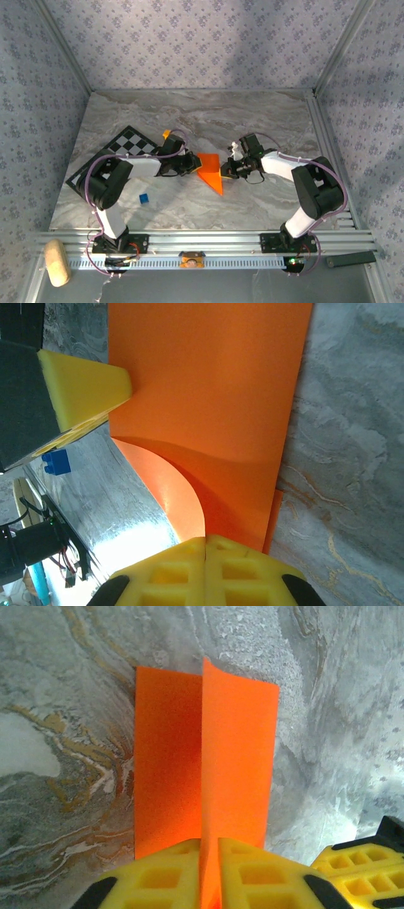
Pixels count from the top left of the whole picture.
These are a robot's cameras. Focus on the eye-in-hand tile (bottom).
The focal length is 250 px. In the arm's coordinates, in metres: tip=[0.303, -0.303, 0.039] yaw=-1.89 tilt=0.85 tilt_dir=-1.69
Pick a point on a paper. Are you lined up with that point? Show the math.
Paper: at (167, 764)
Where the gripper would land, going straight down: (172, 830)
Offset right in the image ~ -0.001 m
Offset up in the image ~ 0.030 m
Image right, in the arm's axes = (cos(yaw), sin(yaw)) = (cos(-1.89), sin(-1.89)) = (-0.314, -0.949)
Image up, in the arm's axes = (-sin(yaw), cos(yaw)) = (0.949, -0.314)
Move = offset right * image right + offset up * image up = -0.001 * (-0.314, -0.949) + 0.030 * (0.949, -0.314) = (0.029, -0.008) m
New position = tip + move = (0.303, -0.303) + (0.029, -0.008) = (0.332, -0.311) m
Distance to move = sqrt(0.029**2 + (-0.008)**2) = 0.030 m
Lined up (within 0.02 m)? 0.030 >= 0.02, so no
